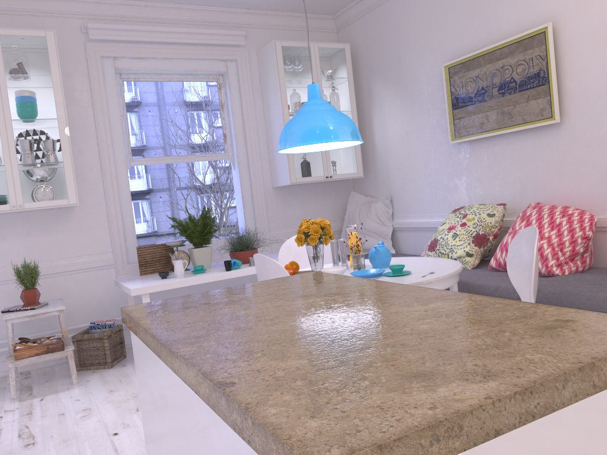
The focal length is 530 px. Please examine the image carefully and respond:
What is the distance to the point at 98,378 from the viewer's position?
3.70 meters

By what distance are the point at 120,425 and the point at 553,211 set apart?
111 inches

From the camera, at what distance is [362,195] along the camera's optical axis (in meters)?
5.35

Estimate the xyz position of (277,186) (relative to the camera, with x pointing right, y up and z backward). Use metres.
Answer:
(-0.26, 0.39, -5.11)

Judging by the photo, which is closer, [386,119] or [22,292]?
[22,292]

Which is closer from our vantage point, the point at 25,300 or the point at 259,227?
the point at 25,300

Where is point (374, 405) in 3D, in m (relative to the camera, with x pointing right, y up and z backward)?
(0.09, -0.21, -0.63)

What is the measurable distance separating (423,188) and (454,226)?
88 cm

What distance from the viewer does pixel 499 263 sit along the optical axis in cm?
336

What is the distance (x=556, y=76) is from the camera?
333 cm

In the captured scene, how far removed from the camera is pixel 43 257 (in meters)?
4.22

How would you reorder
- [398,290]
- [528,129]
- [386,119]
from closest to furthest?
1. [398,290]
2. [528,129]
3. [386,119]

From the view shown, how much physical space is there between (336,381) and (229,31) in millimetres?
4622

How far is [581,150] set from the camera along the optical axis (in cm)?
329

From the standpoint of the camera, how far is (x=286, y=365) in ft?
2.71

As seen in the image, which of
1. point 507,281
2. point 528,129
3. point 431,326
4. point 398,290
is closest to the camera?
point 431,326

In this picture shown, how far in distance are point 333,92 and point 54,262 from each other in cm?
290

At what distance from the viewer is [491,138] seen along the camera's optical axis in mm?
3905

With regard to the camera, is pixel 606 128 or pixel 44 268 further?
pixel 44 268

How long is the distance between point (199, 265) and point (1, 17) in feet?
8.07

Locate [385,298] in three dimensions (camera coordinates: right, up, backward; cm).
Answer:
(19, -17, -125)

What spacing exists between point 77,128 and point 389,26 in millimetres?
2855

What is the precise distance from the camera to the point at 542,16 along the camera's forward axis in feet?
11.2
